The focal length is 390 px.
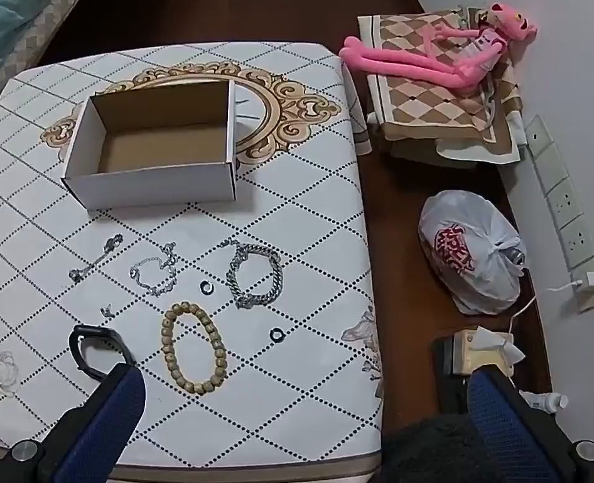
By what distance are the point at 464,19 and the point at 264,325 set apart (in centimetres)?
99.9

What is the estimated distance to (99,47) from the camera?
116.8 cm

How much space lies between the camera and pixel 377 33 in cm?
91.5

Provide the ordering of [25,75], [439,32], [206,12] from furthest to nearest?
[206,12] → [439,32] → [25,75]

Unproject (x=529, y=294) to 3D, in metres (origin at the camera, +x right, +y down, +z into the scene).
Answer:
(0.552, 0.121, 0.796)

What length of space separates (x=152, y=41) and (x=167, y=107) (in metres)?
1.007

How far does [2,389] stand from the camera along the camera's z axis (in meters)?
0.308

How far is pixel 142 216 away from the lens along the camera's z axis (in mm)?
404

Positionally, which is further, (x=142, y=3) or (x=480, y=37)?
(x=142, y=3)

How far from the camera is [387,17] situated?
0.952 metres

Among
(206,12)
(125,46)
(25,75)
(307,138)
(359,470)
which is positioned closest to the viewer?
(359,470)

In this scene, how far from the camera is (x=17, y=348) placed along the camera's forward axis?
0.329 meters

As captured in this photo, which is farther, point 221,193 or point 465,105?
point 465,105

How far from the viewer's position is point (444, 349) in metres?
0.780

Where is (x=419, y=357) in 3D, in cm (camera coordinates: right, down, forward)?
(26.9, 25.2, 79.4)

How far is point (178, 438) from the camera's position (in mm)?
312

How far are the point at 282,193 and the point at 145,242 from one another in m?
0.158

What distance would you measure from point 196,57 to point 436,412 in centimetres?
81.8

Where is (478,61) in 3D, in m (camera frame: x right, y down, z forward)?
(0.395, -0.400, 0.718)

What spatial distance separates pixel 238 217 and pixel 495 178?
2.812ft

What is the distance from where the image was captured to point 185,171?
357 millimetres

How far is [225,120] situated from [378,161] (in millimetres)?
625

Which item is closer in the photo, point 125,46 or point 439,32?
point 439,32
